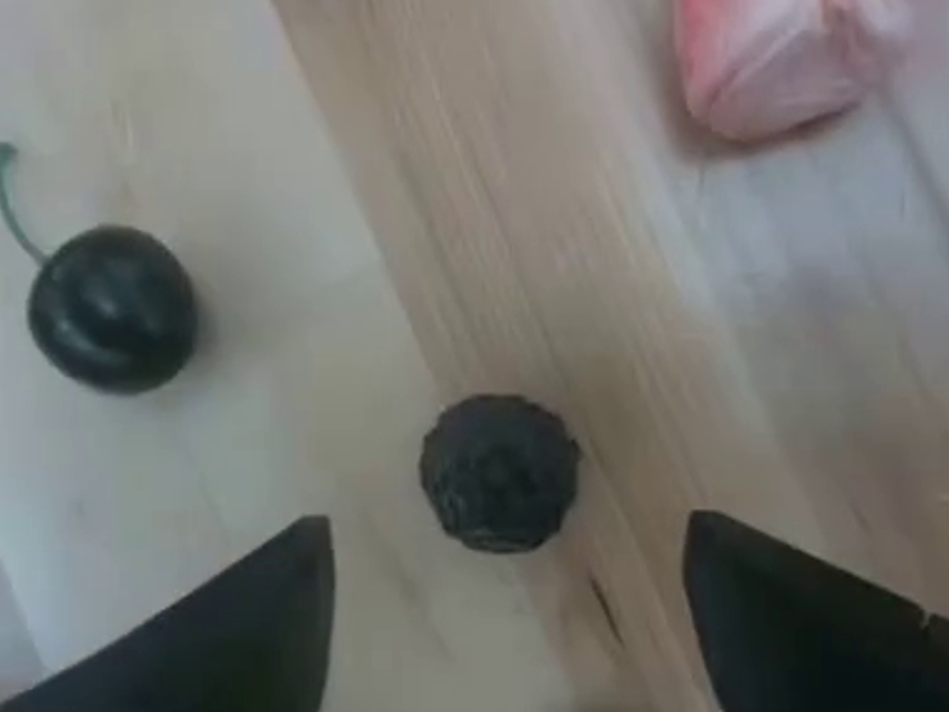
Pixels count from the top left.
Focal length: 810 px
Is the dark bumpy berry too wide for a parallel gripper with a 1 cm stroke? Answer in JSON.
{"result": true}
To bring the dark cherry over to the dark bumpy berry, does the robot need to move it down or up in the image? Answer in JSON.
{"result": "down"}
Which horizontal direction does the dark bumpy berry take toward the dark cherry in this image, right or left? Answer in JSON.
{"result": "left"}
